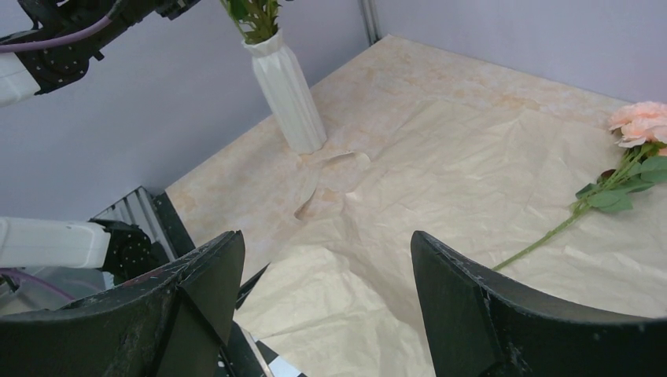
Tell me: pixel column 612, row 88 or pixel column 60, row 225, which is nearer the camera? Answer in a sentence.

The nearer one is pixel column 60, row 225.

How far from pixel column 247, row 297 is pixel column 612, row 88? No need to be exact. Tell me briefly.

Around 68 cm.

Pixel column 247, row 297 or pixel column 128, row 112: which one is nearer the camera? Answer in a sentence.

Pretty sure it's pixel column 247, row 297.

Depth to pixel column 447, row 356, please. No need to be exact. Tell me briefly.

Roughly 10 cm.

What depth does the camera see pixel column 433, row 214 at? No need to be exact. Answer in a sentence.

It's 52 cm away.

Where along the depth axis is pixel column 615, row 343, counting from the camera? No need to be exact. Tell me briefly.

Close to 4 cm.

